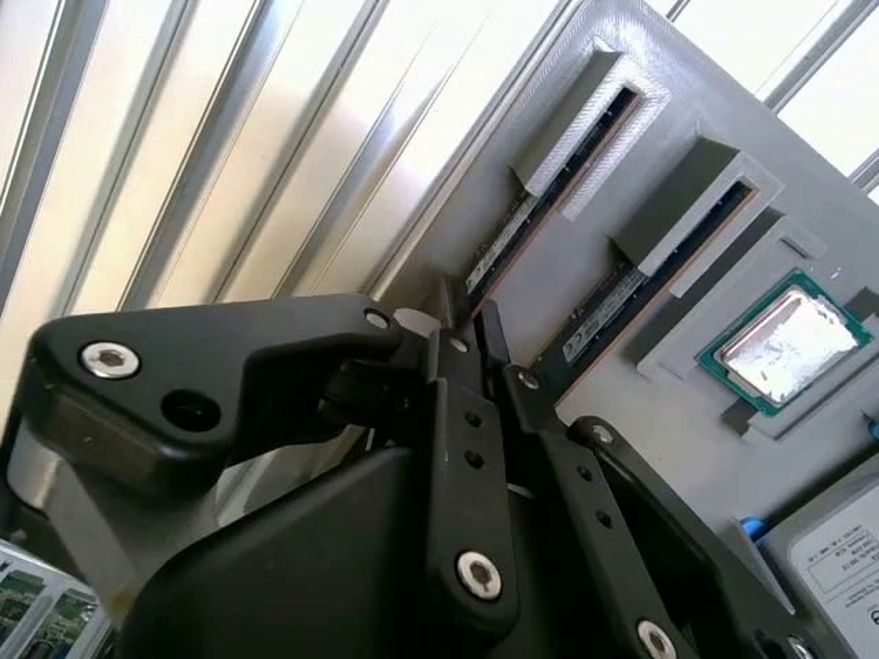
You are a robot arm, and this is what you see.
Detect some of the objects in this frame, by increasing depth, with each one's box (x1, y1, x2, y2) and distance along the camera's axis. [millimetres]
- green CPU processor: [699, 269, 874, 416]; 156 mm
- green circuit board: [23, 589, 98, 659]; 197 mm
- blue plastic part: [740, 516, 769, 541]; 207 mm

